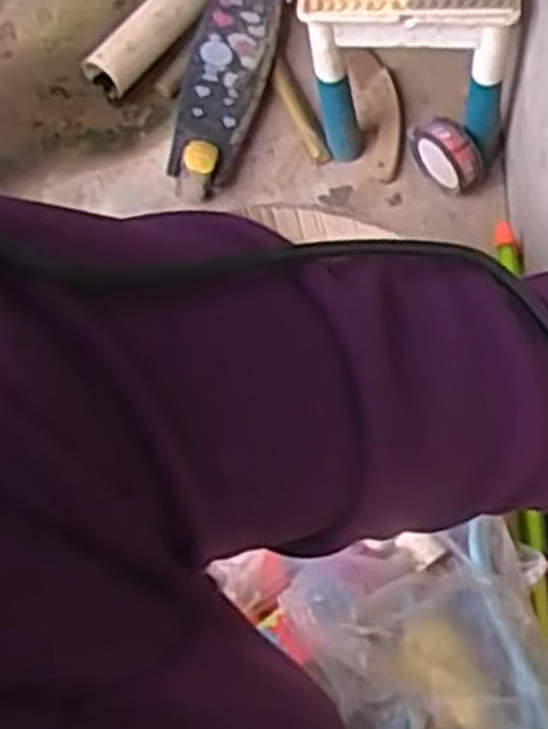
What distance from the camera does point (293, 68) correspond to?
67.27 inches

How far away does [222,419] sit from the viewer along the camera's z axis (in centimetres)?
27.8

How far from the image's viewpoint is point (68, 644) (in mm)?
236

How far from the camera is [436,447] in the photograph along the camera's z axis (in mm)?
306

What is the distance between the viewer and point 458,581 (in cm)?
107.7

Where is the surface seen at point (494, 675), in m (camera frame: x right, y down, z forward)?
(0.222, 0.311, 1.047)

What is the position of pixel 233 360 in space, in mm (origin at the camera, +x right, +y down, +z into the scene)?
(-10, -1, 275)

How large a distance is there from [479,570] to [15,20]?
1285 mm

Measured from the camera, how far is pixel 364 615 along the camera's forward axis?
1.042m

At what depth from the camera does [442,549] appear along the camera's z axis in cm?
111.2

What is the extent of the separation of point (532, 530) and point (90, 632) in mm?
1001

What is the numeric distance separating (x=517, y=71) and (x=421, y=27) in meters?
0.163

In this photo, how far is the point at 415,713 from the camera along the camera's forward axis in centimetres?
109.5

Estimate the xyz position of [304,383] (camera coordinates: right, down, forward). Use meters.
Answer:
(0.008, 0.005, 0.287)

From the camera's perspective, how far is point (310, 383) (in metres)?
0.287
